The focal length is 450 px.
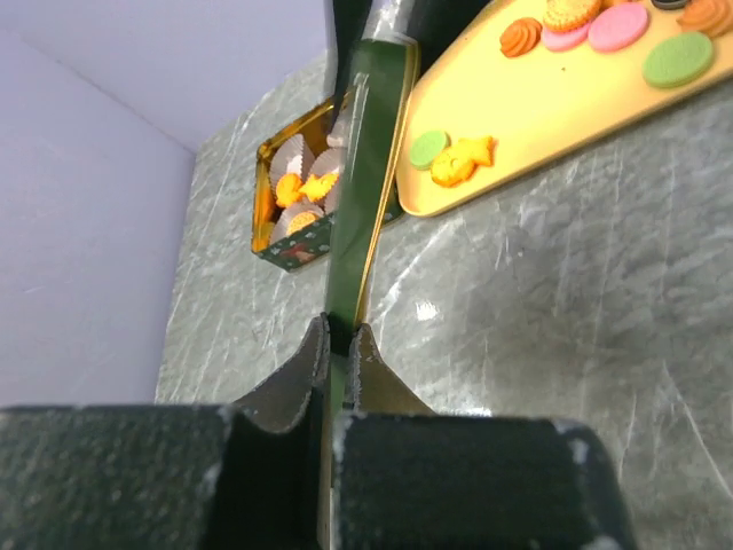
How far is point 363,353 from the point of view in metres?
0.11

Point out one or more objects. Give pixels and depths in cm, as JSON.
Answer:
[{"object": "yellow tray", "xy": [538, 138], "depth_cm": 38.8}]

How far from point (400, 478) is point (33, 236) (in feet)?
2.25

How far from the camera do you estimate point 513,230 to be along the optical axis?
0.37 metres

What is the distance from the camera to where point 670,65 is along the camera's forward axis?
0.33 meters

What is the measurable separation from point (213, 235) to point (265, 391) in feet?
2.05

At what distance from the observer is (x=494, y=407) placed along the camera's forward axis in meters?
0.33

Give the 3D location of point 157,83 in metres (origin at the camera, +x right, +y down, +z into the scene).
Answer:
(-0.336, -0.315, 0.719)

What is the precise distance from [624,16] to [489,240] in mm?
218

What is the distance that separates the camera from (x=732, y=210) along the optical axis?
0.28 metres

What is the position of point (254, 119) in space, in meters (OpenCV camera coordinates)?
(-0.180, -0.258, 0.730)

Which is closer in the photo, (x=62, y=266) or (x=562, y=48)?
(x=562, y=48)

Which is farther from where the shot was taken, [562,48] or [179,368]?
[179,368]

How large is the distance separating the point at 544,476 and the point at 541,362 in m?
0.32

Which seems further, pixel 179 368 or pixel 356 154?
pixel 179 368

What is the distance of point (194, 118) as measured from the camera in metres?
0.77

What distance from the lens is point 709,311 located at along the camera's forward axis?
0.27 meters

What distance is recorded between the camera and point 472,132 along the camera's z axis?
43.5cm
